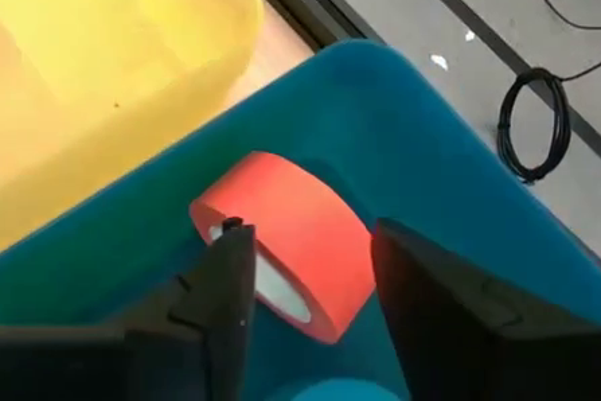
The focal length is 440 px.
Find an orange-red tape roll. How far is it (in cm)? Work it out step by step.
Location: (289, 233)
Endpoints: (229, 172), (358, 311)
Size in the image = sqrt((358 - 229)**2 + (311 - 172)**2) = 190 px
Physical size ~ 5.2 cm
Distance from the camera = focal length * physical size / size in the image = 440 * 5.2 / 190 = 12.0 cm
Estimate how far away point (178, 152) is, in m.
0.113
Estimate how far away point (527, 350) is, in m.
0.050
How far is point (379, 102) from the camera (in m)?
0.149
